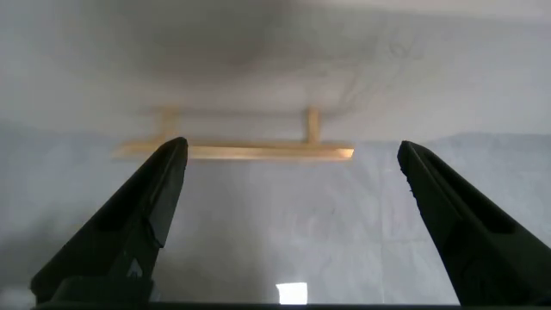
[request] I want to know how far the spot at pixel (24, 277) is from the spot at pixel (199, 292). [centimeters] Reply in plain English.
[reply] Somewhere around 33.1 cm.
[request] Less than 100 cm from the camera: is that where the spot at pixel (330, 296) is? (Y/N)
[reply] Y
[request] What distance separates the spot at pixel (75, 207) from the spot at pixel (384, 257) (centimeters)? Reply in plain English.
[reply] Around 63.4 cm.
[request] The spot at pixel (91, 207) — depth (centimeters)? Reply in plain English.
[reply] 55.0 cm from the camera.
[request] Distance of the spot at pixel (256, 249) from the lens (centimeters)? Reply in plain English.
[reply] Around 57.9 cm.
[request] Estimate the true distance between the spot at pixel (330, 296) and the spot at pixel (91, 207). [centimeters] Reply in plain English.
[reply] About 51.3 cm.
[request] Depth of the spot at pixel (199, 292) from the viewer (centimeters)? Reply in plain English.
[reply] The spot at pixel (199, 292) sits about 57.6 cm away.
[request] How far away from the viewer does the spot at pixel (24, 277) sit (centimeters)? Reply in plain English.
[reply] Roughly 53.5 cm from the viewpoint.
